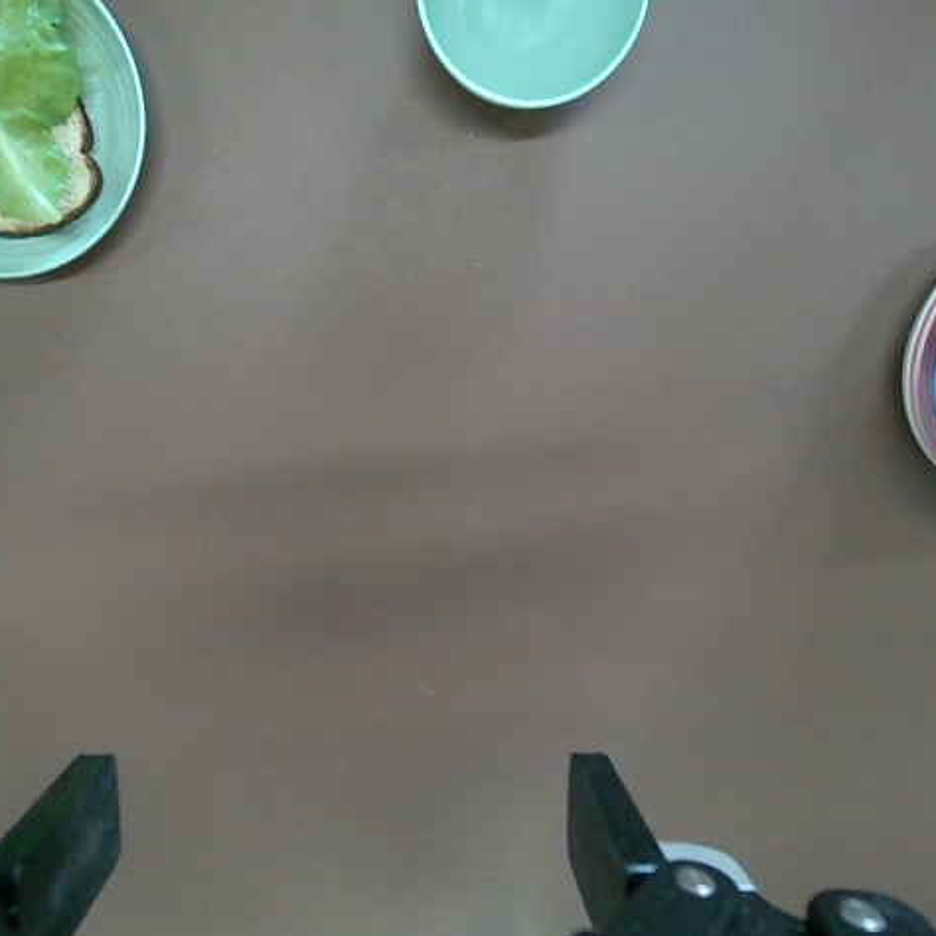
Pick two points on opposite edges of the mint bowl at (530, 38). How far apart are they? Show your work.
Real size: about 11.0 cm
Edge pixels: (437, 55), (624, 55)
Size in pixels = 624 - 437 = 187 px
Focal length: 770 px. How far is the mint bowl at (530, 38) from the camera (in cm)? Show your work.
Depth = focal length * real size / size in pixels = 770 * 11.0 / 187 = 45.3 cm
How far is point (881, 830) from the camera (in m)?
0.623
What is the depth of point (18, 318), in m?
0.524
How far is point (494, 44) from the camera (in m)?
0.475
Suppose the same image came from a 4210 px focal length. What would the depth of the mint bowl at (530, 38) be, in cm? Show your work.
Depth = focal length * real size / size in pixels = 4210 * 11.0 / 187 = 247.6 cm
